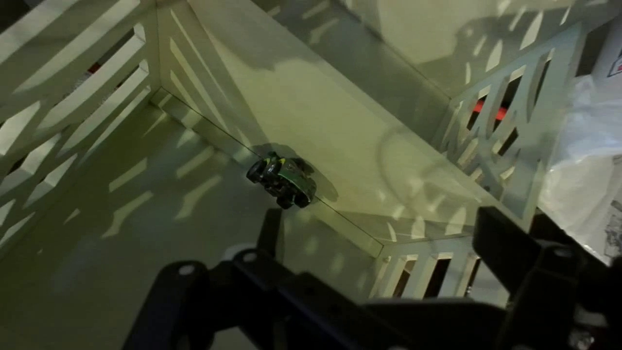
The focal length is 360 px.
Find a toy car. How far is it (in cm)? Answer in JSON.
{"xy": [293, 179], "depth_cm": 38.4}
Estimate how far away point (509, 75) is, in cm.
51.1
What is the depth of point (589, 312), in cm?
11.5
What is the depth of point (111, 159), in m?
0.418
